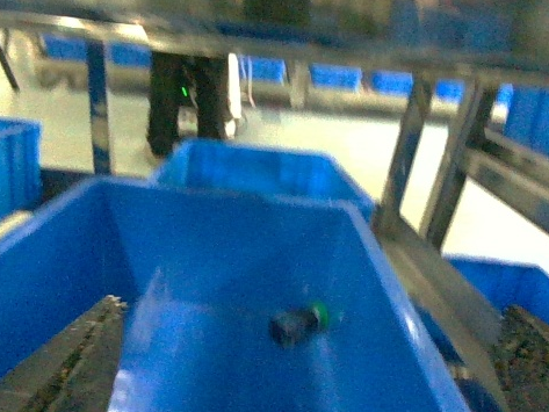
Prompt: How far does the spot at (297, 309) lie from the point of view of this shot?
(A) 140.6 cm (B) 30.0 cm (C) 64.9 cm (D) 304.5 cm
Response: (C)

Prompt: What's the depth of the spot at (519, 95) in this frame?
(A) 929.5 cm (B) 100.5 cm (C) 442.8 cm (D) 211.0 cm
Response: (B)

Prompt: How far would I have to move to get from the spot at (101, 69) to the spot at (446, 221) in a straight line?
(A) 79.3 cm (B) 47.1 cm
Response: (A)

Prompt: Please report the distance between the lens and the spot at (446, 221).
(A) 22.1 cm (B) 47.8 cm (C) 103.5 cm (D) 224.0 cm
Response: (C)

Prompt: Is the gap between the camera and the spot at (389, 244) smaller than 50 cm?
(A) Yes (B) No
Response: (B)

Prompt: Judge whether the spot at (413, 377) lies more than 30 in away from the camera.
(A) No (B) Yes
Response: (A)

